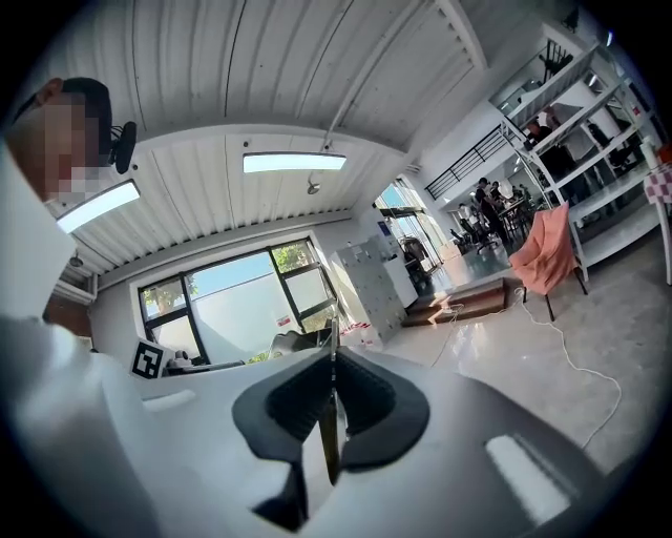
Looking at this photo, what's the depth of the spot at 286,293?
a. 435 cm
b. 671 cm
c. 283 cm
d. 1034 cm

c.

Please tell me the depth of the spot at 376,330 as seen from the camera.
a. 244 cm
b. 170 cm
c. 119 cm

a.

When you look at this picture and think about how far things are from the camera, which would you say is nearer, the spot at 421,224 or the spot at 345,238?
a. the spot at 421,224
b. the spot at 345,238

b.

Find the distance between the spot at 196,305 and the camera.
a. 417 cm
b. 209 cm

b.

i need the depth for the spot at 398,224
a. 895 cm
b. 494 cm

b.

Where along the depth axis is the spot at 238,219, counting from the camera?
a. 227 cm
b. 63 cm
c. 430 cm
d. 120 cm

a.

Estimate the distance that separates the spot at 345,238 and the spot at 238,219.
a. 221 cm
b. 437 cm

a.

